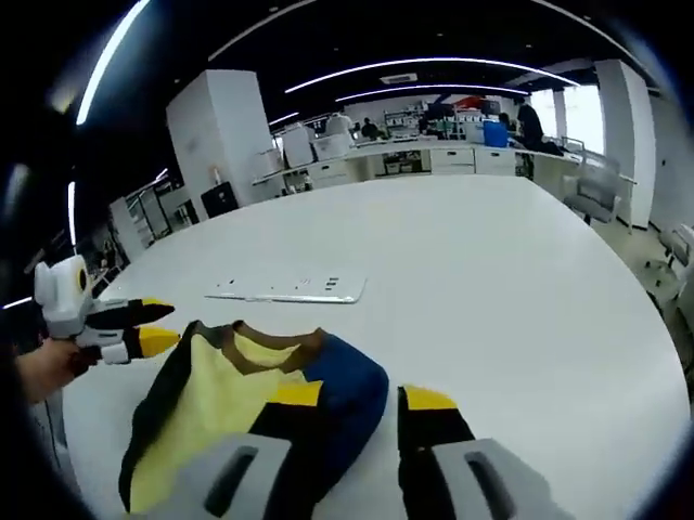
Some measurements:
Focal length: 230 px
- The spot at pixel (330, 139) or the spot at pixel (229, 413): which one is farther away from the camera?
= spot at pixel (330, 139)
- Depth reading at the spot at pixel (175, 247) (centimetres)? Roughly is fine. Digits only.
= 78
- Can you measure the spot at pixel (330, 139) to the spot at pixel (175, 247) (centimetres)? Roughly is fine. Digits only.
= 164
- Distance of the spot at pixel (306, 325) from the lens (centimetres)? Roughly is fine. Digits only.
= 25
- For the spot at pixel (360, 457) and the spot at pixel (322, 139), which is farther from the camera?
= spot at pixel (322, 139)
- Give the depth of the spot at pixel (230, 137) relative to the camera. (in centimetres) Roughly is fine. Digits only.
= 195
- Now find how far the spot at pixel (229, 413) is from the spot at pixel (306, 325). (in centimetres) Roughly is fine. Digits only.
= 13
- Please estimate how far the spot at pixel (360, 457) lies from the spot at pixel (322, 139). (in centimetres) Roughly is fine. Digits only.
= 225
